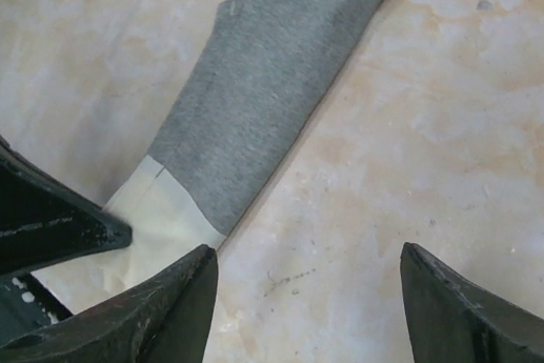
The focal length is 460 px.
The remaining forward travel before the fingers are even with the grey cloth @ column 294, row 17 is 17.0 centimeters.
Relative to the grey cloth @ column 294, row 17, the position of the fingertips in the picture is lower.
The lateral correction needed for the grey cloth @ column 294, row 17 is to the left.
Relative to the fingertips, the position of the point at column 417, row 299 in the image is lower.
